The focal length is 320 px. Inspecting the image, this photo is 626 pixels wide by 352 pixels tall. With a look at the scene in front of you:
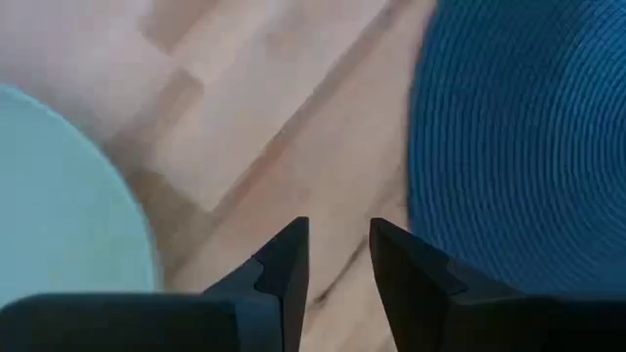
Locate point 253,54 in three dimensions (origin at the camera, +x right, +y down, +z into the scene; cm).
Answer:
(-3.4, -6.9, 17.6)

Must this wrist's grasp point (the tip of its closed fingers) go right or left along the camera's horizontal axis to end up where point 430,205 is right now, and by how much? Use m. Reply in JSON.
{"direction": "right", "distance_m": 0.063}

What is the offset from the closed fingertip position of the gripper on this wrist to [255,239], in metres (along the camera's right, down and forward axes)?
(-0.045, 0.016, 0.076)

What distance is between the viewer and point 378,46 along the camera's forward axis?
187 mm

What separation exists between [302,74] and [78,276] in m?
0.163

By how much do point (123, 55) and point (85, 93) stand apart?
0.028 metres

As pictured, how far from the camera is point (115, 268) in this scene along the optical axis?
0.542ft

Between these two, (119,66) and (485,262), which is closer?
(119,66)

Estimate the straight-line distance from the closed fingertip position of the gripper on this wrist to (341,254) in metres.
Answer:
0.090

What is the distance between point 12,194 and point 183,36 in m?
0.118

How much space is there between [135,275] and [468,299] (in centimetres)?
16.5

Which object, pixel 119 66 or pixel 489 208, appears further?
pixel 489 208

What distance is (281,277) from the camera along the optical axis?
64 millimetres

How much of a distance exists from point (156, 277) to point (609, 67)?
1.041 ft

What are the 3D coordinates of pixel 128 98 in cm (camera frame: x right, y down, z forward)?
(-10.0, -4.3, 16.7)

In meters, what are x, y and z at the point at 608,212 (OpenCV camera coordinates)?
(0.209, 0.024, 0.223)

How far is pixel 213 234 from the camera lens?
18.1 cm

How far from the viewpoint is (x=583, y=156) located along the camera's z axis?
8.54 inches

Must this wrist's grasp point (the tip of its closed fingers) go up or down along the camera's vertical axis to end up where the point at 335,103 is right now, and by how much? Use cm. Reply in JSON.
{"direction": "up", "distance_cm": 6.4}

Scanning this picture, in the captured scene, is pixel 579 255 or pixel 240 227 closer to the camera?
pixel 240 227

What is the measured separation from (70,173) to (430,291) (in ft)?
0.581

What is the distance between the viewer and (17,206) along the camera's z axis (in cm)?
15.9

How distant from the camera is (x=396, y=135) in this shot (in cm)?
19.4

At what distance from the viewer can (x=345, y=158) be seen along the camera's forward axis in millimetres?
190

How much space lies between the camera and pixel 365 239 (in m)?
0.197
